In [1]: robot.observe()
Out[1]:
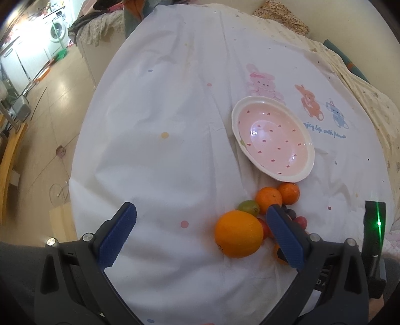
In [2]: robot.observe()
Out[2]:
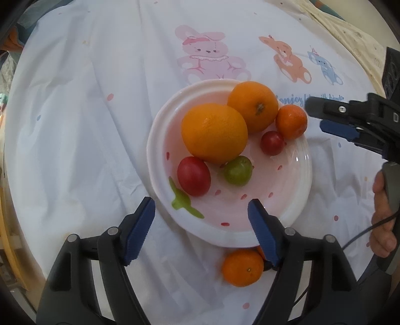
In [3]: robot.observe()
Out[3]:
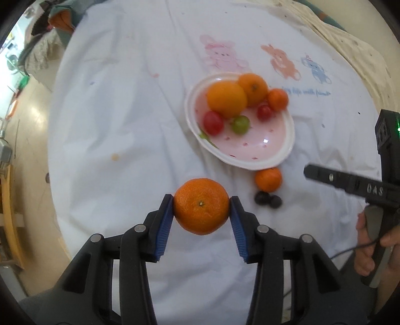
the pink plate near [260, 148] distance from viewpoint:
246 millimetres.
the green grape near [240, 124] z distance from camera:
230 millimetres.
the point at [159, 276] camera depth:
151 millimetres.
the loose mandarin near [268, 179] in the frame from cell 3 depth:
203 millimetres.
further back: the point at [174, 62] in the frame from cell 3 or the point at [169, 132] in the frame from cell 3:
The point at [174, 62] in the frame from cell 3.
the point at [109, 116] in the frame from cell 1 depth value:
218 millimetres.
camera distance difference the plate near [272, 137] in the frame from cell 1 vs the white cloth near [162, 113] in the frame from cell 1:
57 millimetres.
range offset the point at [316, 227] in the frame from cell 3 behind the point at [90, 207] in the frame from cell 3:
35 millimetres.
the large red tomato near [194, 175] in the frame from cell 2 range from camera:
139 millimetres.
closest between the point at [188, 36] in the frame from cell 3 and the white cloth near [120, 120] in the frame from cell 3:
The white cloth near [120, 120] in the frame from cell 3.
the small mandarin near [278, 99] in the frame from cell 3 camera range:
230 millimetres.
